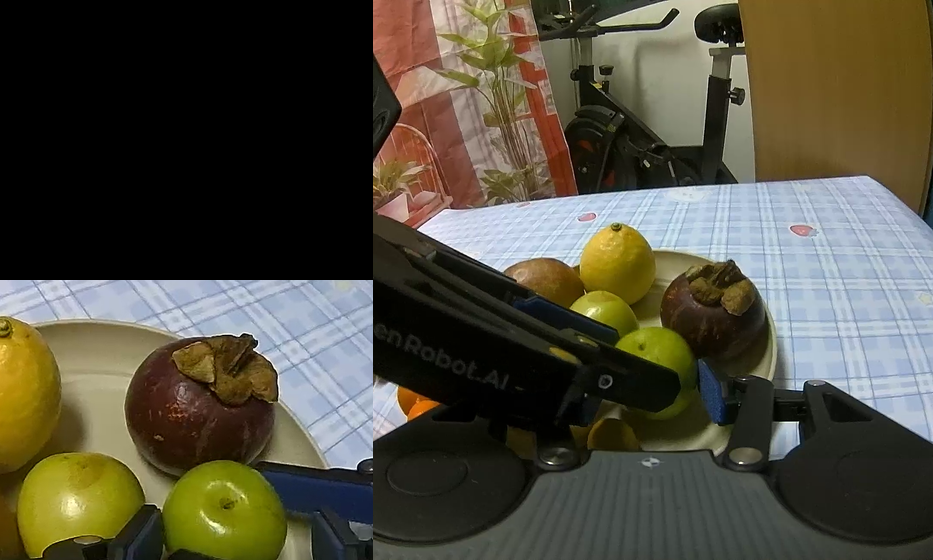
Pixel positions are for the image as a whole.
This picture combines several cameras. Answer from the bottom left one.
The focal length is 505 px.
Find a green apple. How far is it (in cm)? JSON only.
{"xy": [224, 516], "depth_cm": 14.4}
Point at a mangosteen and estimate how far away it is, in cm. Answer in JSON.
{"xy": [201, 408], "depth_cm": 17.1}
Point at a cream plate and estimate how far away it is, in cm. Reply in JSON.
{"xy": [299, 431], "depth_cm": 21.7}
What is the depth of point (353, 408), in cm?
27.1
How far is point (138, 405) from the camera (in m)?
0.177
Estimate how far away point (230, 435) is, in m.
0.175
